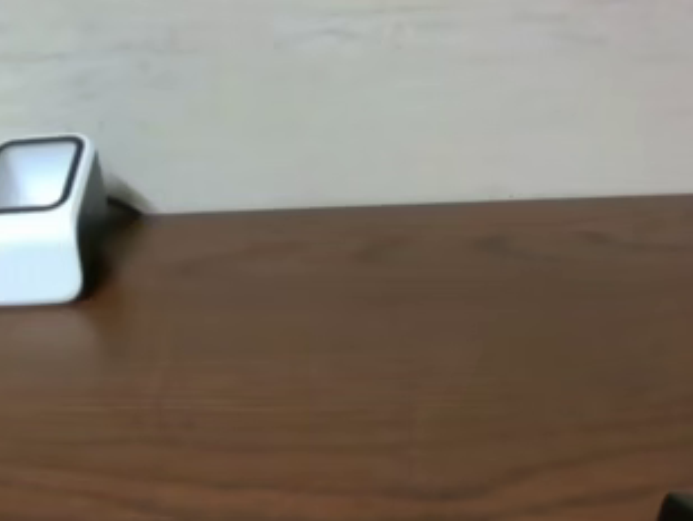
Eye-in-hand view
the surface at column 167, row 216 observed depth (inches) = 24.4
lens-to-surface at column 557, row 144 distance (inches) = 23.2
range to the surface at column 243, row 104 (inches) = 22.7
